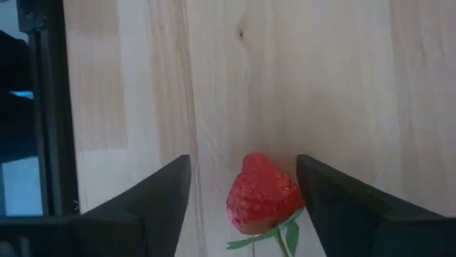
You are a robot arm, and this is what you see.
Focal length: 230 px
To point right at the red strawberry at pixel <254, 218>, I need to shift 0 cm to the right and 2 cm down.
